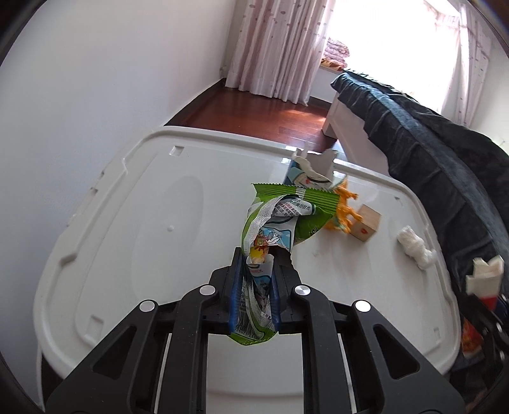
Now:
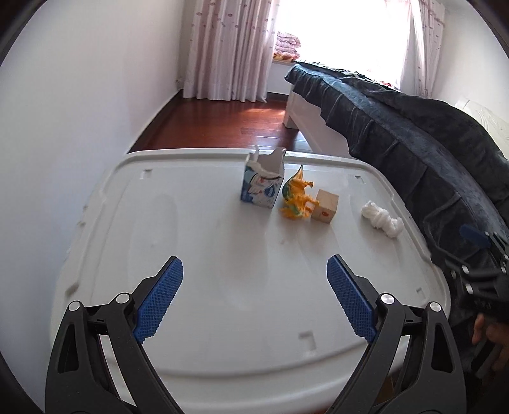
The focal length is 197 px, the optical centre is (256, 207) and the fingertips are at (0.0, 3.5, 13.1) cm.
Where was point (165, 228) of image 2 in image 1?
[188, 213]
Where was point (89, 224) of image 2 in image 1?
[102, 193]
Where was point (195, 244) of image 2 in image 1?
[218, 237]
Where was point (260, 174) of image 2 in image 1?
[306, 174]
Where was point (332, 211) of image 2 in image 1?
[372, 229]
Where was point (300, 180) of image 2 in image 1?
[345, 190]
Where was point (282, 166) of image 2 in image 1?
[331, 170]
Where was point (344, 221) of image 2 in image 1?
[379, 242]
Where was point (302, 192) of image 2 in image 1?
[345, 203]
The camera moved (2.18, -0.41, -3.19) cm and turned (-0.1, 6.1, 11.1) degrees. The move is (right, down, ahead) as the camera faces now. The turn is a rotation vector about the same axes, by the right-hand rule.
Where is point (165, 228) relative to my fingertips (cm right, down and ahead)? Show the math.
Match in image 1: (188, 213)
Lens distortion: small
Corrected for the turn = (188, 213) rotated by (0.1, -6.1, -11.1) degrees = (166, 229)
Disparity in x = 166 - 165 = 1 px, too small to triangulate
Depth by eye ≈ 25.1 cm
Right of the camera ≈ -12.6 cm
Down from the camera ≈ 2.9 cm
From the fingertips = (right, down, depth) - fingertips = (-12.6, 2.9, 25.1) - (0.0, 3.5, 13.1) = (-12.6, -0.6, 12.0) cm
Between the fingers? no
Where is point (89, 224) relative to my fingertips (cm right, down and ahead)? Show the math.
Match in image 1: (102, 193)
Lens distortion: too large to triangulate
Depth by eye ≈ 21.7 cm
Right of the camera ≈ -25.5 cm
Down from the camera ≈ 2.7 cm
From the fingertips = (right, down, depth) - fingertips = (-25.5, 2.7, 21.7) - (0.0, 3.5, 13.1) = (-25.5, -0.8, 8.6) cm
Between the fingers? no
